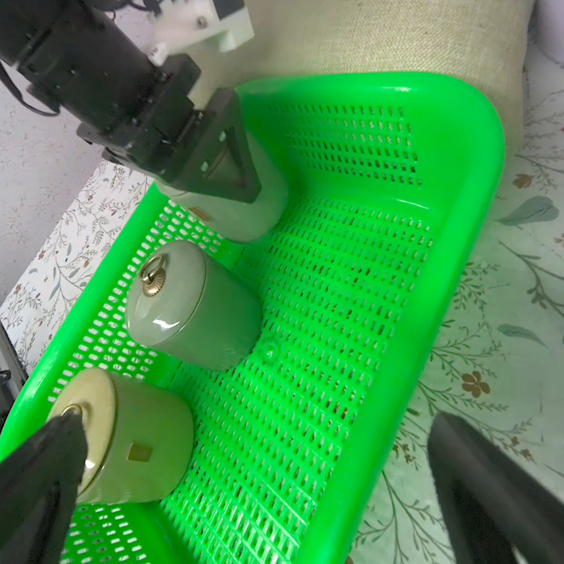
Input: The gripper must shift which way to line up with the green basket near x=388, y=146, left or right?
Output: Right
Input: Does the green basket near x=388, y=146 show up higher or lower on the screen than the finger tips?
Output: Higher
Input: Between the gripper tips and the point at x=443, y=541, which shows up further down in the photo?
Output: The point at x=443, y=541
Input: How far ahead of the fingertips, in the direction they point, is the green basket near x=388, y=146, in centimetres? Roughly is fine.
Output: ~21 cm
